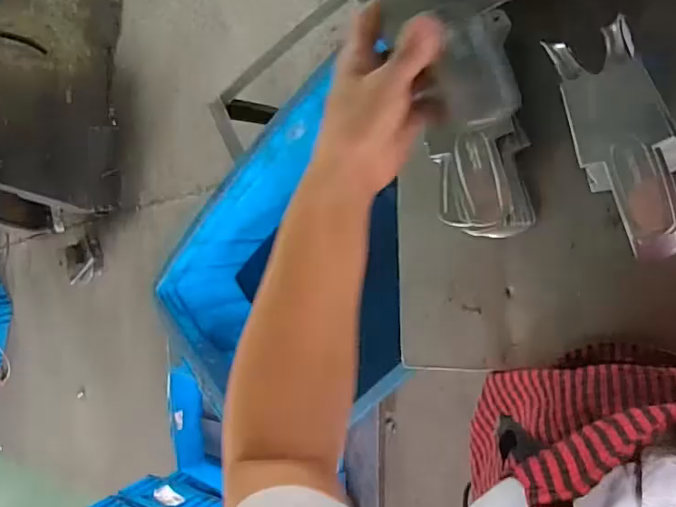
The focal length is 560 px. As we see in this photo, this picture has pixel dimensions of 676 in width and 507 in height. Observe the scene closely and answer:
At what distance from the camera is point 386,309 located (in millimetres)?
542

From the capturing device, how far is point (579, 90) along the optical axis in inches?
15.20

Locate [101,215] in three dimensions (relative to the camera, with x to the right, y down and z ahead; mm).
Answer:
(-849, -155, 1860)

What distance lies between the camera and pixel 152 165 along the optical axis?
5.773ft

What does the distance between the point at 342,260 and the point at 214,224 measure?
1.281 ft

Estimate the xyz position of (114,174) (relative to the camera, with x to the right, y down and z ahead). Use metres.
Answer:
(-0.779, -0.287, 1.801)

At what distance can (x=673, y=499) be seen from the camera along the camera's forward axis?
0.663 ft

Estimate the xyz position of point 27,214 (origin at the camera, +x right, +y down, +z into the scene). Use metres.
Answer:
(-1.108, -0.173, 1.746)

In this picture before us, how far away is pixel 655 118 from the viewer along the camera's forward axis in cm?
36.2

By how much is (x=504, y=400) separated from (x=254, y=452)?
0.772ft

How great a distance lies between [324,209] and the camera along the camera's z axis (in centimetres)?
32.0

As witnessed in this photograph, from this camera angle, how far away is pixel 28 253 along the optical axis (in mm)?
2228

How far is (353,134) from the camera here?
314mm

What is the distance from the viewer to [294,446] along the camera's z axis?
0.319 metres
